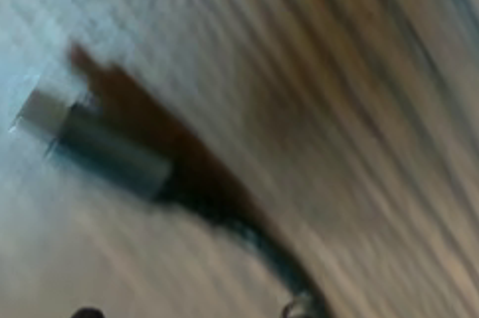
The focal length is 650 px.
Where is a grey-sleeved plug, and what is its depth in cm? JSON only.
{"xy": [86, 141], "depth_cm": 12.0}
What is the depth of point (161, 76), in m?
0.11
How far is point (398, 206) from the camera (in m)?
0.12
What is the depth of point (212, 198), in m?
0.12
